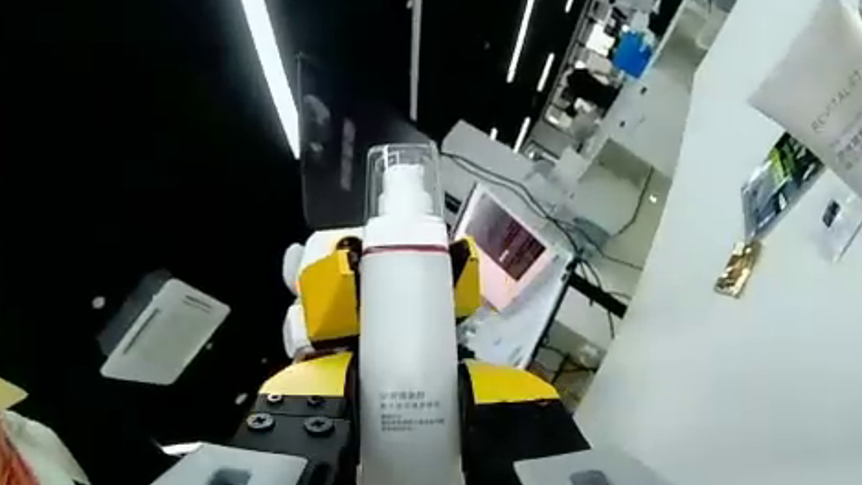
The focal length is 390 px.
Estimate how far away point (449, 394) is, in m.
0.09
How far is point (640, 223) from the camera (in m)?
3.11
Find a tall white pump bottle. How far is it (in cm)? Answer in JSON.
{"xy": [410, 454], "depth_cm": 8.4}
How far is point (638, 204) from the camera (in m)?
3.40
